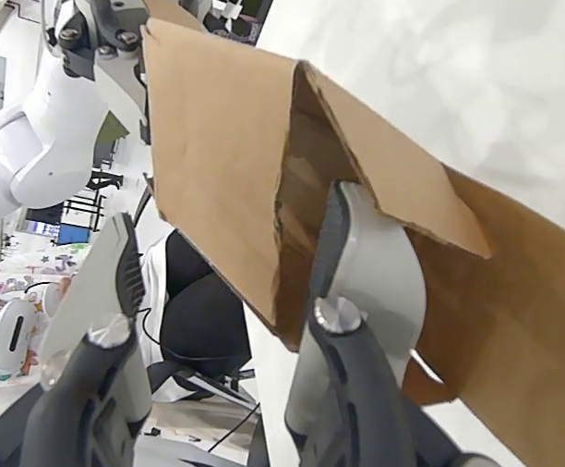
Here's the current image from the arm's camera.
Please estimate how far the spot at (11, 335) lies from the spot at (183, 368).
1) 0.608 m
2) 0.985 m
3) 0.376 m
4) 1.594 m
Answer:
3)
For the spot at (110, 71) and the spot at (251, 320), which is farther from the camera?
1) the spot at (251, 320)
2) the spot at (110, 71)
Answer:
1)
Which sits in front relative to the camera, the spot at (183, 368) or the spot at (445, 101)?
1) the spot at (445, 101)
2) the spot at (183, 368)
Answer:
1)
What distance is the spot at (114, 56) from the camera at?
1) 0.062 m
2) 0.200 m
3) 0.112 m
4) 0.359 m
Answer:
2)
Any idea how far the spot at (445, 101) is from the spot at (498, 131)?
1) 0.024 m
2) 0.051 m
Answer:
2)
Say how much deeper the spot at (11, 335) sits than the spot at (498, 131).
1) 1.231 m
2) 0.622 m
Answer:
2)
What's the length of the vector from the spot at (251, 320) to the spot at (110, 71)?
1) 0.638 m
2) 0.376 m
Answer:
2)
